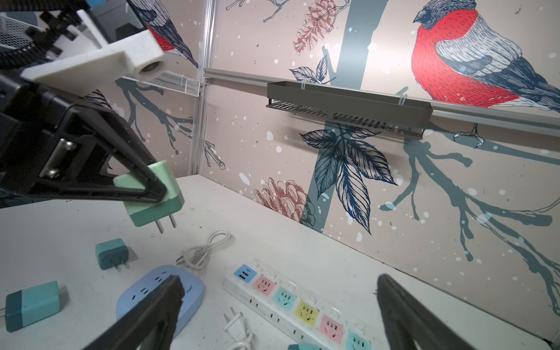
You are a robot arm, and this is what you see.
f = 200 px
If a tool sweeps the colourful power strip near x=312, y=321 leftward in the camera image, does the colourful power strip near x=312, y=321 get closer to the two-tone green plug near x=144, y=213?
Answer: yes
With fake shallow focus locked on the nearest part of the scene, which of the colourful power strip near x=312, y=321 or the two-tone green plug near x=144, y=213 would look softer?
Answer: the colourful power strip
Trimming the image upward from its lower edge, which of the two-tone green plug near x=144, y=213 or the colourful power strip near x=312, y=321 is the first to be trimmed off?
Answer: the colourful power strip
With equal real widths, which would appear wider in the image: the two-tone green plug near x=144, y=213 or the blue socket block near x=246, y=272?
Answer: the two-tone green plug
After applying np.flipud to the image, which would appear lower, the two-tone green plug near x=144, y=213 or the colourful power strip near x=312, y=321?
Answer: the two-tone green plug
